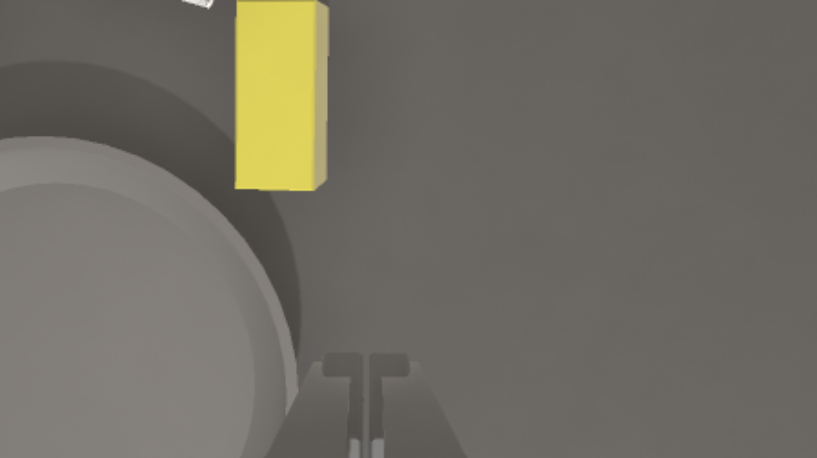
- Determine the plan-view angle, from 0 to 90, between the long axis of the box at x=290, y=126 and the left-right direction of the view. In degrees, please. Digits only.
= 89
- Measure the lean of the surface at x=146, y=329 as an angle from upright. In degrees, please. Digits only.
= 90
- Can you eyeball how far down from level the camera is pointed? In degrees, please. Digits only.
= 80
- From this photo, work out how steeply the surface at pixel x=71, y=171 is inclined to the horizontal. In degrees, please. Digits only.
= 32
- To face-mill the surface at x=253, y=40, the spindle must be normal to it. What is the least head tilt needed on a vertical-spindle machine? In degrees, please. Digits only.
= 0
